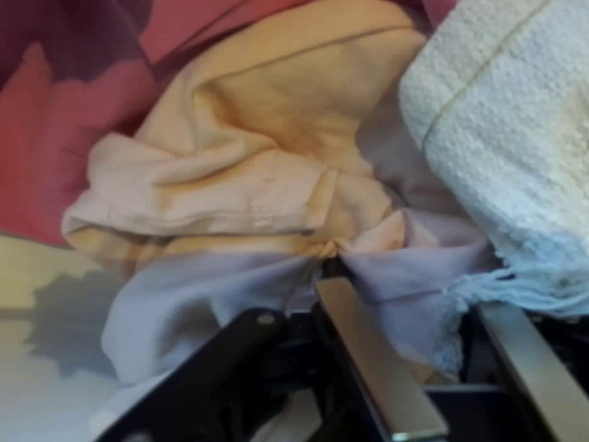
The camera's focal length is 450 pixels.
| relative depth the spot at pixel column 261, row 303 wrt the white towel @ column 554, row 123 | 0.03 m |
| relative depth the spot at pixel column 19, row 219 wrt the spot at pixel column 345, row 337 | 0.09 m |
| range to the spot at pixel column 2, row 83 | 0.18 m |
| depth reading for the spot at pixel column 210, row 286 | 0.14 m |
